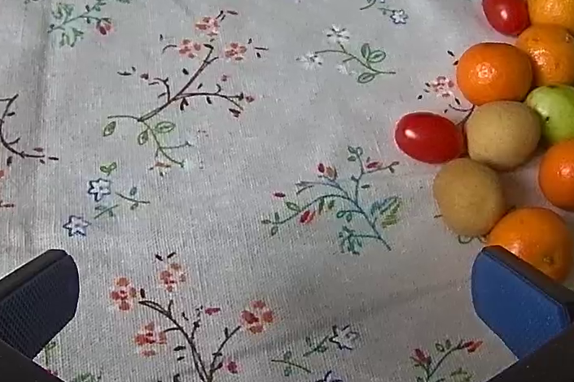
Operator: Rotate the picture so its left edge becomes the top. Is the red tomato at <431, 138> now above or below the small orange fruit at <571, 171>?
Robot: above
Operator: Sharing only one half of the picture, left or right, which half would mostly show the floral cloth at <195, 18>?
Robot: left
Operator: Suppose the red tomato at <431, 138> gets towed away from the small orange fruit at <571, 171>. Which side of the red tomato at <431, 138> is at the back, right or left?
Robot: right
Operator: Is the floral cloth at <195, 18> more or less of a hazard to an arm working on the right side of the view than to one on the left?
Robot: less
